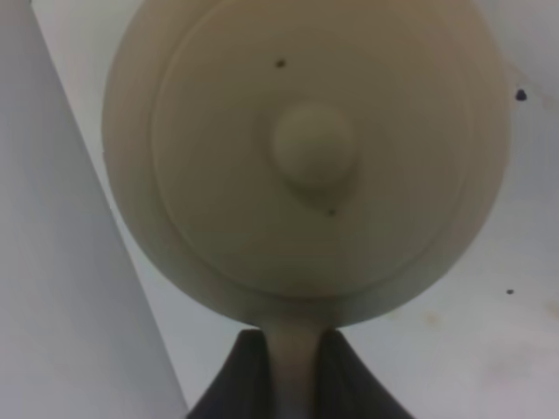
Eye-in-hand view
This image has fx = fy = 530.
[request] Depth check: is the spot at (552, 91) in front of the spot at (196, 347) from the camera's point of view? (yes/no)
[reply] yes
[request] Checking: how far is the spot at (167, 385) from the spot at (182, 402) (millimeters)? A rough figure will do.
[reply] around 14 mm
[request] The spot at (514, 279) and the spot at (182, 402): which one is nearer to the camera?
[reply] the spot at (514, 279)
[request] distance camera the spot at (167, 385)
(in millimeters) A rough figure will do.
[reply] around 311 mm
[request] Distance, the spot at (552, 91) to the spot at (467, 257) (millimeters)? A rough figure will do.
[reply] around 68 mm
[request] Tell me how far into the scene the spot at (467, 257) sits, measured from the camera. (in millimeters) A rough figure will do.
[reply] around 199 mm
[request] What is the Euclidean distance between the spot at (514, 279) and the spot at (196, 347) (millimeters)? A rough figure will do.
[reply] around 170 mm
